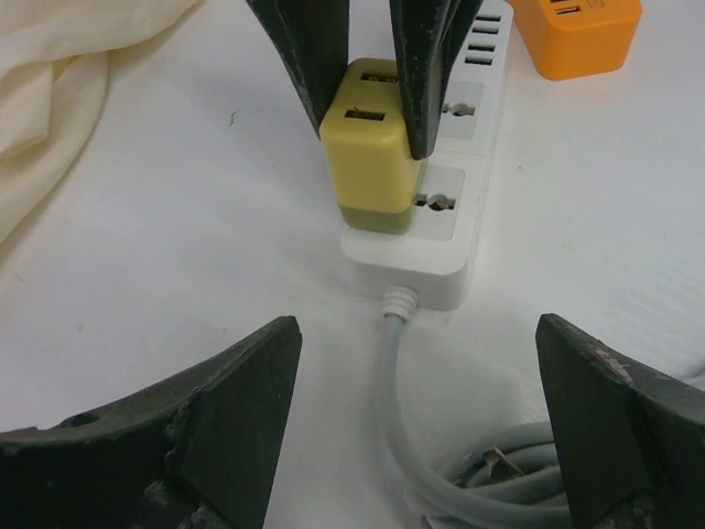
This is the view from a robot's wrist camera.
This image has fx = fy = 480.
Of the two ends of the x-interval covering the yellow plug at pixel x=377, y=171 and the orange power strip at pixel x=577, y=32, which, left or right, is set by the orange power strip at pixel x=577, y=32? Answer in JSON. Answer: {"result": "right"}
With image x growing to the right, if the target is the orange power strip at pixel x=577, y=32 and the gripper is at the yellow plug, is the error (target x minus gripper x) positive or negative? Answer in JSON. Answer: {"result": "positive"}
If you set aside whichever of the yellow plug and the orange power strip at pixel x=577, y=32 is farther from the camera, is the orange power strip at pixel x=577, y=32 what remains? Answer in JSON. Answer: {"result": "no"}
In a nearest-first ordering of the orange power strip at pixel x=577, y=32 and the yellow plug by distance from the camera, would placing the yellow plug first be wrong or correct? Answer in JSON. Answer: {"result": "correct"}
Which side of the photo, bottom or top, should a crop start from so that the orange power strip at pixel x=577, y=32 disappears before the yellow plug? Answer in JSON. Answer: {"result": "top"}
